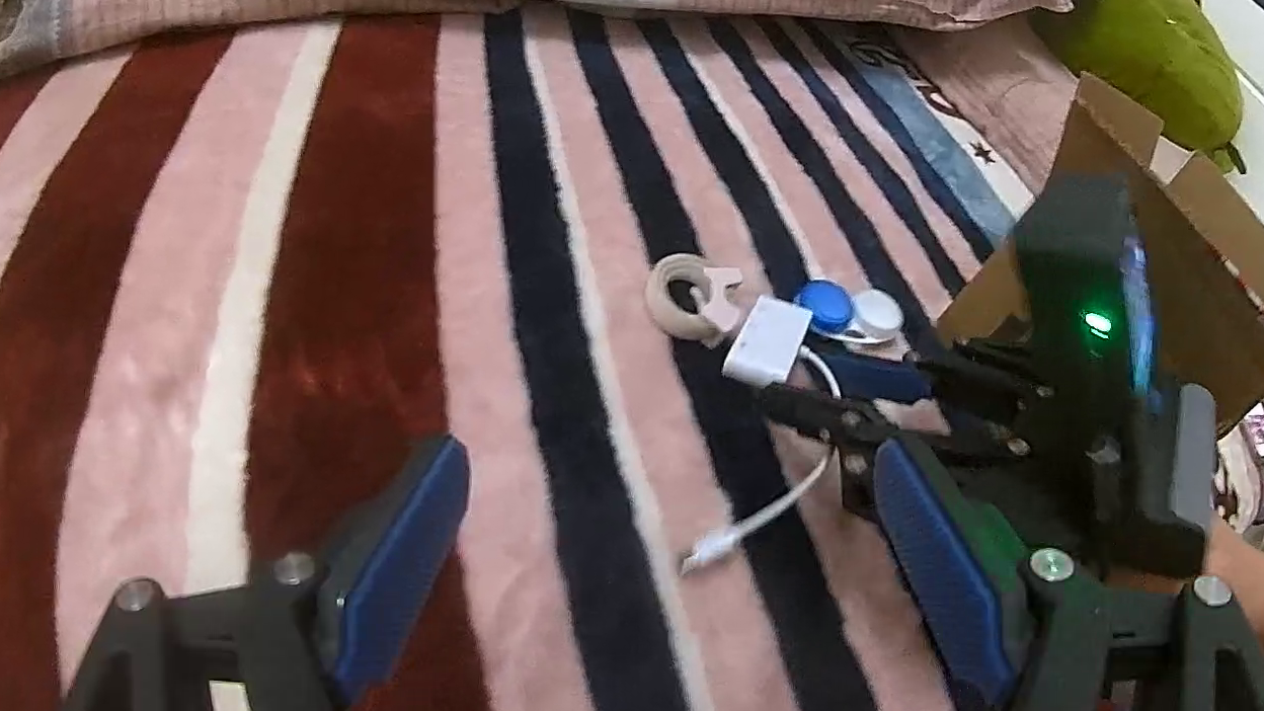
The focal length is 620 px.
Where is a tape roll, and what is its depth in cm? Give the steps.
Position in the image: (717, 315)
Edges: (645, 289), (734, 305)
Apparent span = √((734 − 645)² + (305 − 289)²) = 90 px
True span ≈ 4.1 cm
Depth = focal length × true span / apparent span = 620 × 4.1 / 90 = 28.2 cm
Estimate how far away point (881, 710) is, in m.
0.183
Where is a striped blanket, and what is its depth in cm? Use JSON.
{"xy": [177, 288], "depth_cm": 19.8}
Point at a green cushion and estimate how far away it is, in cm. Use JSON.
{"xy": [1139, 32], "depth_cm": 57.7}
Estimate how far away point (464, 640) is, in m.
0.160
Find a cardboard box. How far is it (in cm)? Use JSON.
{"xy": [1201, 288], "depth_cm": 18.2}
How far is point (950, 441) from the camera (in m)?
0.189
